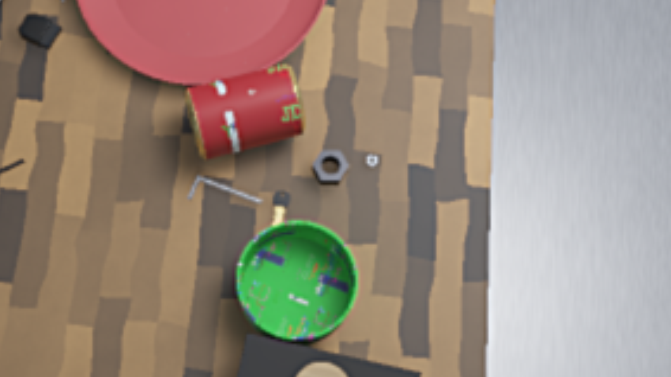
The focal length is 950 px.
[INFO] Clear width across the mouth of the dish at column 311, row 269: 110 millimetres
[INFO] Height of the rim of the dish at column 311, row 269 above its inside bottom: 47 millimetres
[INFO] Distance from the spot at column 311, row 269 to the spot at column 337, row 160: 116 millimetres
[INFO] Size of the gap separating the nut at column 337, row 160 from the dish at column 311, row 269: 57 millimetres
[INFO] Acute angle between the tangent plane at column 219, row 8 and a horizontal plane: 0 degrees
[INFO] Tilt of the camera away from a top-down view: 19 degrees
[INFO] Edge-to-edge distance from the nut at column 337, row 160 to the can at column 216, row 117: 26 millimetres
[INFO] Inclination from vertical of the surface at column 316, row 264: 90 degrees
